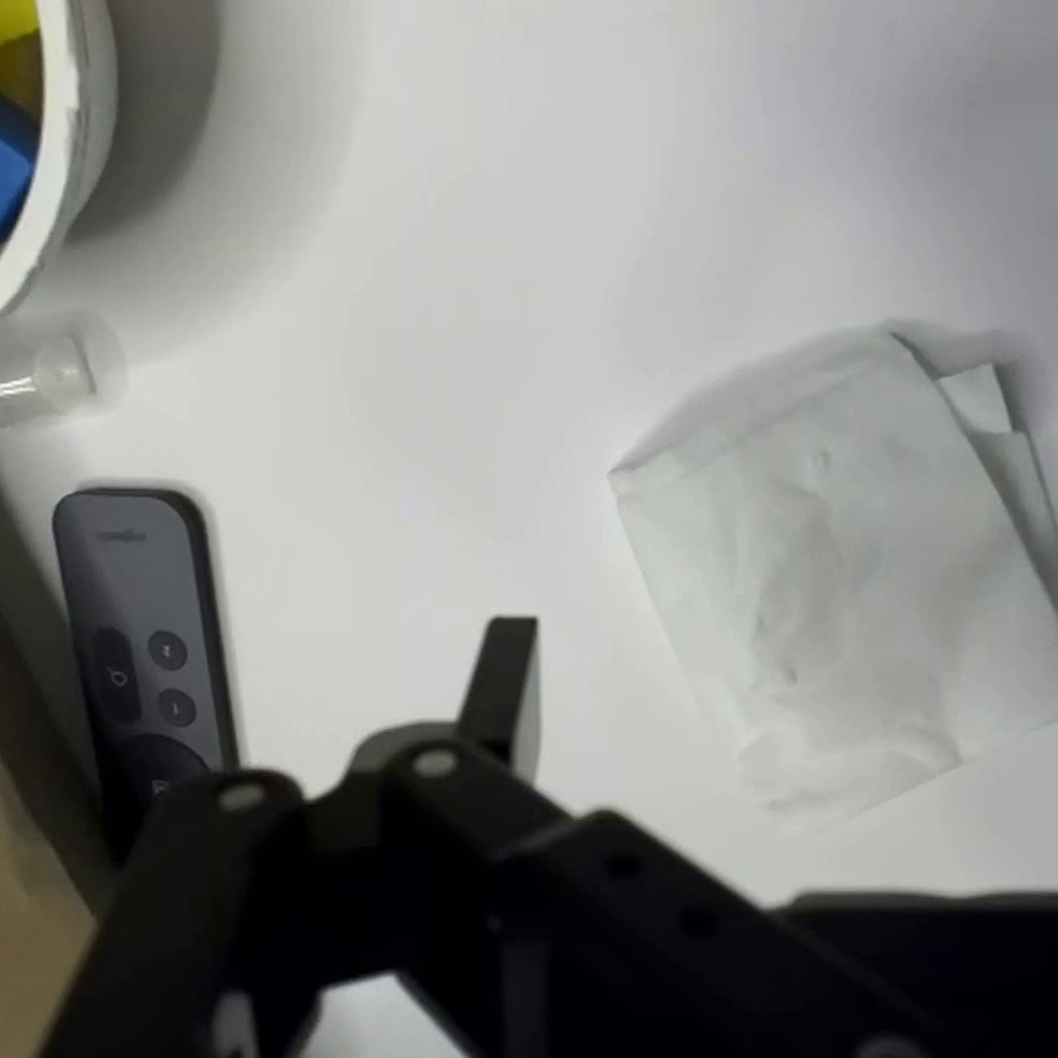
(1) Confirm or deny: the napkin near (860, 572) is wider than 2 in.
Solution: yes
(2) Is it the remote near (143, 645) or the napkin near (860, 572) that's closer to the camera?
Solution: napkin
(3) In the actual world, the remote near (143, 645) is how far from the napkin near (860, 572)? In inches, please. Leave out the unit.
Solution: 8.7
